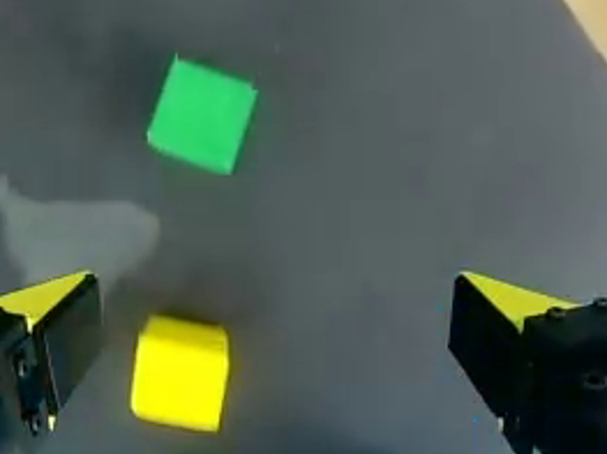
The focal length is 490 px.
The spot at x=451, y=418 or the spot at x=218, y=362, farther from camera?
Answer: Of the two, the spot at x=451, y=418 and the spot at x=218, y=362, the farther is the spot at x=451, y=418.
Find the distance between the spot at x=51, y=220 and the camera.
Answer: From the viewpoint of this photo, the spot at x=51, y=220 is 173 mm away.
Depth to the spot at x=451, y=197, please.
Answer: From the lens, the spot at x=451, y=197 is about 195 mm away.
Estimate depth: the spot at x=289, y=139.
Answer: The depth of the spot at x=289, y=139 is 184 mm.
